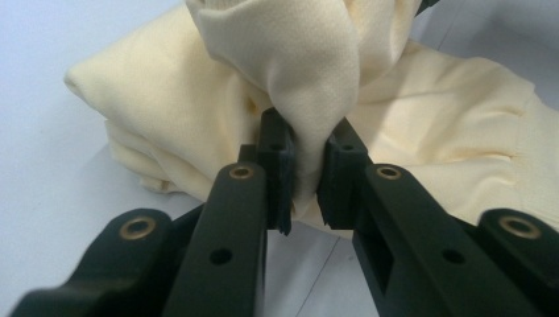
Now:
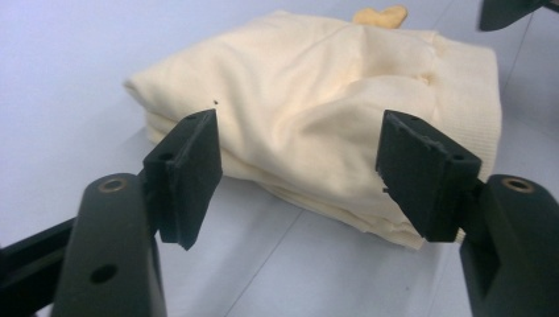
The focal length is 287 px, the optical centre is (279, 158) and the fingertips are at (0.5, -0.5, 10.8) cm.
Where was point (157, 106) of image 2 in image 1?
[112, 113]
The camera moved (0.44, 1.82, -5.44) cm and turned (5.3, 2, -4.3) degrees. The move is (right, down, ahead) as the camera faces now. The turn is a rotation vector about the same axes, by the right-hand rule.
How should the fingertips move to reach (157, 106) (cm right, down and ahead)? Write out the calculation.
Same point in image 1: (112, 113)
Lens distortion: small
Corrected for the turn = (112, 113) rotated by (-5.3, -2, 4.3) degrees = (103, 126)
Parallax in x = 103 - 157 = -54 px
Pixels from centre = 103 - 279 = -176 px
Depth = (focal length · move right - pixels from centre · move ahead) / parallax = (287 · 0.44 - (-176) · (-5.44)) / (-54) = (126.28 - 957.44) / (-54) = -831.16 / (-54) = 15.4 cm
Right of the camera = (x - centre x) · depth / focal length = (157 - 279) · 15.4 / 287 = -6.5 cm
Down from the camera = (y - centre y) · depth / focal length = (106 - 158) · 15.4 / 287 = -2.8 cm
From the fingertips = (right, down, depth) - fingertips = (-6.5, -2.8, 15.4) - (0.5, -0.5, 10.8) = (-7.0, -2.3, 4.6) cm
Would the fingertips close on that exact spot? no
